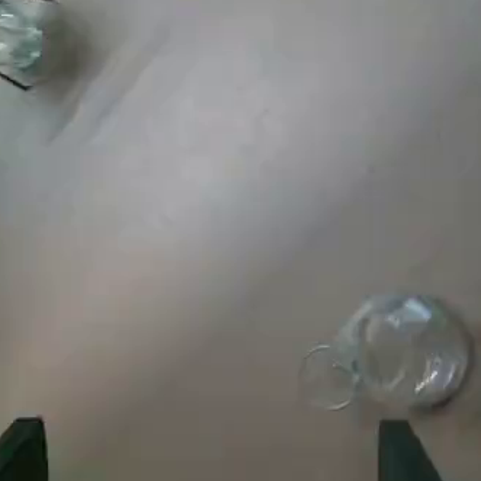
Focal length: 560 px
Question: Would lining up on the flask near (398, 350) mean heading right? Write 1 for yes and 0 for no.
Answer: 1

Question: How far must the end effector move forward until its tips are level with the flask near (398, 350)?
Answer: 270 millimetres from the fingertips.

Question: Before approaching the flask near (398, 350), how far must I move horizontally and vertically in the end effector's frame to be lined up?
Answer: It's 124 millimetres right and 72 millimetres down.

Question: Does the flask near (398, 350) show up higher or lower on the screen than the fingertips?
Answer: The flask near (398, 350) is higher in the shot.

